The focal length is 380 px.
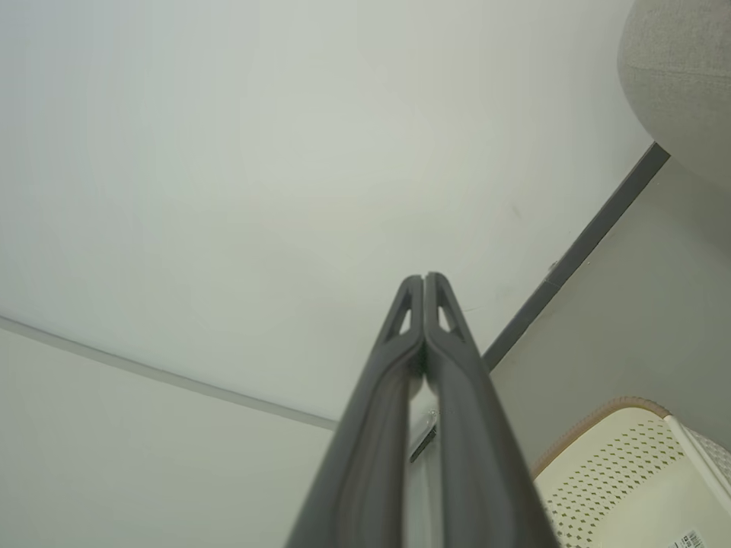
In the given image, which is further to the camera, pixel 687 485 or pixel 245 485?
pixel 245 485

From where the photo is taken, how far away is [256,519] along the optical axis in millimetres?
842

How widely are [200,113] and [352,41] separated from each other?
11.68 inches

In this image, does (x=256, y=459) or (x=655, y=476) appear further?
(x=256, y=459)

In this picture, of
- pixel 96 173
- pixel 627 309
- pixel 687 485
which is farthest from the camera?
pixel 96 173

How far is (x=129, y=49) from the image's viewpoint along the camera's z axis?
66.6 centimetres

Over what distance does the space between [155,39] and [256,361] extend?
0.72m

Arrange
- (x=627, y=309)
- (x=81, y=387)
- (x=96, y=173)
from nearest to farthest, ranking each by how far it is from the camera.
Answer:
(x=627, y=309) → (x=96, y=173) → (x=81, y=387)

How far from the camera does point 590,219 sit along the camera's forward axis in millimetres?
762

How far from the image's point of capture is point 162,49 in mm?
665

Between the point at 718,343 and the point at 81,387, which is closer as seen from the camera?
the point at 718,343

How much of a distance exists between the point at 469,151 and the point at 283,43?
1.195 ft

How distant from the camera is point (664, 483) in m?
0.45

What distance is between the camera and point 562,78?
0.64m

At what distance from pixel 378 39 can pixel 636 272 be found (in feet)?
2.03

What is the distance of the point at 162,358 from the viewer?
103.9cm

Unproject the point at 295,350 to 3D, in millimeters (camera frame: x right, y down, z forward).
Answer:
(-184, 202, 999)

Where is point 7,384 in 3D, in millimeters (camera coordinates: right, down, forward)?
(-822, 255, 893)

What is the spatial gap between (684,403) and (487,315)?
0.46 m

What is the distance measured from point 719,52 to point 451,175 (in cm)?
49.5

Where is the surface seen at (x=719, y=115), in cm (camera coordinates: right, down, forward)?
(29.0, -13.3, 27.9)

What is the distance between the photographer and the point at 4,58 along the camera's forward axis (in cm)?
68.0

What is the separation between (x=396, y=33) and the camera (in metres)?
0.63
